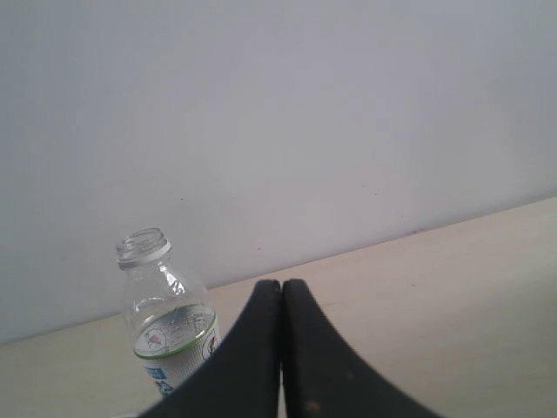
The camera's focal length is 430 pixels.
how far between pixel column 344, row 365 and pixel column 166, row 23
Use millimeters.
599 mm or so.
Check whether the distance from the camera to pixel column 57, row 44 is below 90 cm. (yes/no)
yes
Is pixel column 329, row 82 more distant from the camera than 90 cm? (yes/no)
no
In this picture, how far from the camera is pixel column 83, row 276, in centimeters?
Depth: 73.7 cm.
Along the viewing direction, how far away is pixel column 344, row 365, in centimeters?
That's 7.3 cm.
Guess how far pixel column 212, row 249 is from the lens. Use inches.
Close to 28.5 in.
